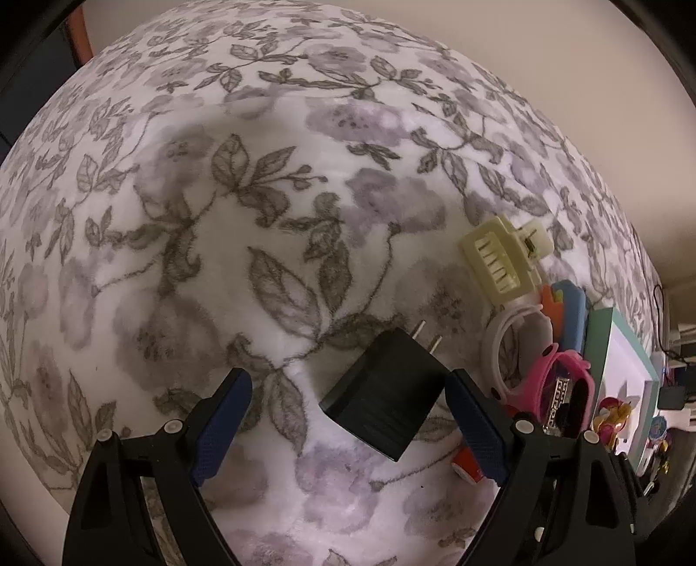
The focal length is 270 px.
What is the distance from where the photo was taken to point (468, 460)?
124 millimetres

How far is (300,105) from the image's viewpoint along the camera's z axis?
14.9 centimetres

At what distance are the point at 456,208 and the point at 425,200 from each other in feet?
0.08

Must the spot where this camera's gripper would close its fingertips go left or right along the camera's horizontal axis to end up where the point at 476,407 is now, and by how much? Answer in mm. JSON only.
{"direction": "right", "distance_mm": 47}

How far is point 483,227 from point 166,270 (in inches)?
7.30

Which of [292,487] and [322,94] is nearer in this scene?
[292,487]

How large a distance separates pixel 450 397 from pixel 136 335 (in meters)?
0.17

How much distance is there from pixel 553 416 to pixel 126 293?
0.956 ft

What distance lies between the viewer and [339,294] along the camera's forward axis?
0.14 m

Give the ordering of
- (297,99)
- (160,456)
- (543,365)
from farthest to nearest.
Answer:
(297,99) > (543,365) > (160,456)

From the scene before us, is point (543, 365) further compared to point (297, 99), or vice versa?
point (297, 99)

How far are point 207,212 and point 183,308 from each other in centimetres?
5.7

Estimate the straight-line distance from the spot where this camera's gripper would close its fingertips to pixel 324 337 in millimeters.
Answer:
20

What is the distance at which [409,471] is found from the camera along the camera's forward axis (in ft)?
0.42

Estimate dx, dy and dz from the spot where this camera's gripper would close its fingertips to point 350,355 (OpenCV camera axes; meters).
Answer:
(0.002, -0.006, 0.005)

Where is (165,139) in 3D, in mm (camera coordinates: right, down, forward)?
(-134, -117, 136)

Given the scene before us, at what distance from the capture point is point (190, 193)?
5.29 inches

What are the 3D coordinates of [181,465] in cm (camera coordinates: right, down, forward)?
(-4.5, 4.5, 5.2)

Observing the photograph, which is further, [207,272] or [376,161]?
[376,161]

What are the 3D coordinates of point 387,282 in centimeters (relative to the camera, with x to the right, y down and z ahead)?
(2.3, -0.9, 14.6)

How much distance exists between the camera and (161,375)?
11.4 cm

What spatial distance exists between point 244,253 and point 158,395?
9.3 centimetres

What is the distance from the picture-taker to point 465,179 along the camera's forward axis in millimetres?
173

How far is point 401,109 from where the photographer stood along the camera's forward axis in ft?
0.54

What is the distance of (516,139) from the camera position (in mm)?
204

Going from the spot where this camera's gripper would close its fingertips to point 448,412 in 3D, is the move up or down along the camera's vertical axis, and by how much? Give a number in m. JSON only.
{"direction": "down", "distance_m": 0.032}

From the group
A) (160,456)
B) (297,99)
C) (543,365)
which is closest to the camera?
(160,456)
